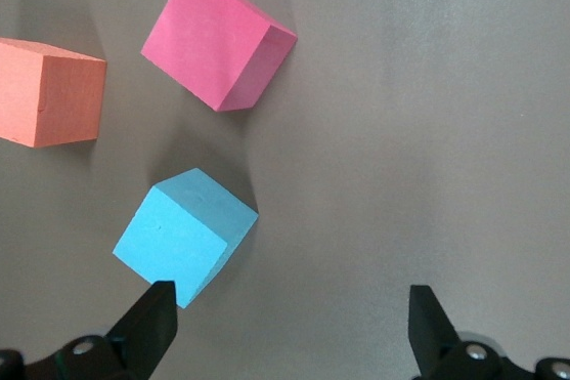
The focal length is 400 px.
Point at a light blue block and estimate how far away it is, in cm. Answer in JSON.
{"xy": [184, 235], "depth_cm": 25.0}
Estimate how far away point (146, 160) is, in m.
0.312
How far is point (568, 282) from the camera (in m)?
0.268
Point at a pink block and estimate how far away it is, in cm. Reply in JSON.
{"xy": [218, 39], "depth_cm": 22.5}
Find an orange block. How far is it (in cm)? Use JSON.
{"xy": [44, 91], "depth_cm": 25.6}
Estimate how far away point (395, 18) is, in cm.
26.2
